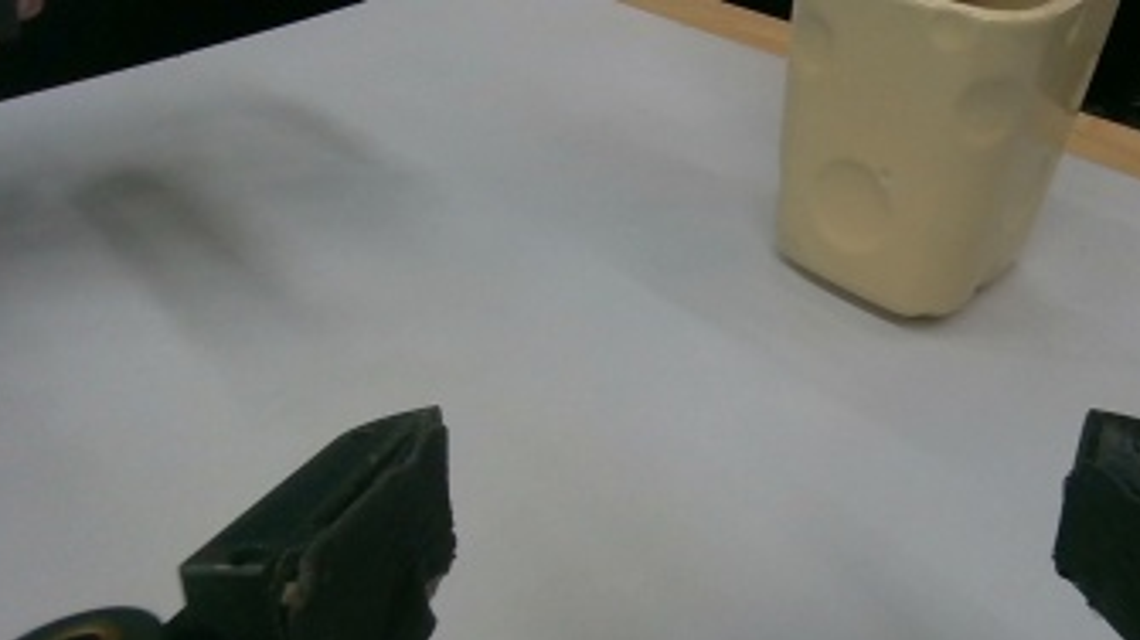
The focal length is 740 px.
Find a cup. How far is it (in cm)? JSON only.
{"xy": [934, 144], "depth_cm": 21.9}
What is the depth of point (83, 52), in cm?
46.3
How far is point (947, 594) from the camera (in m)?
0.198
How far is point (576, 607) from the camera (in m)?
0.196
